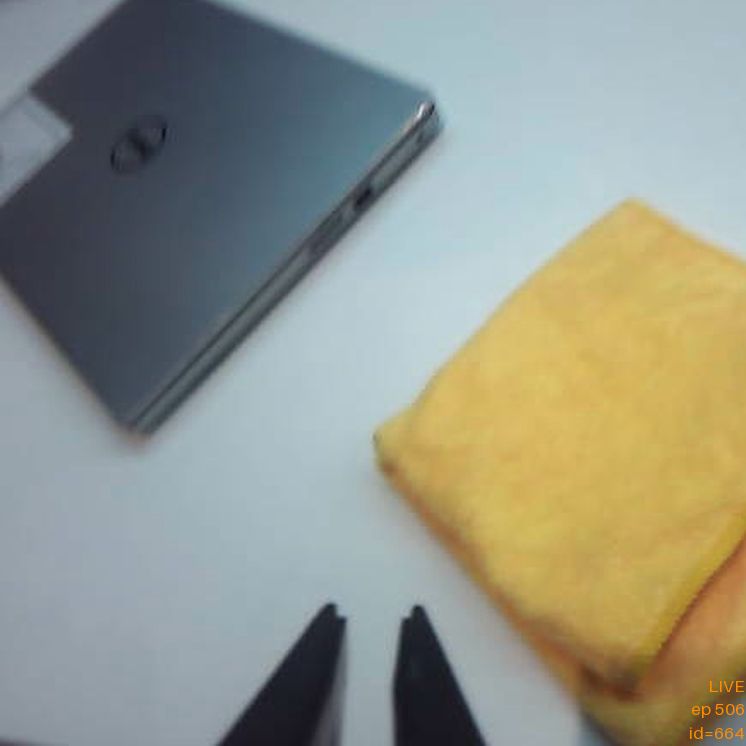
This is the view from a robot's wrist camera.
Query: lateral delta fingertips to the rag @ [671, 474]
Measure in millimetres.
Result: 80 right
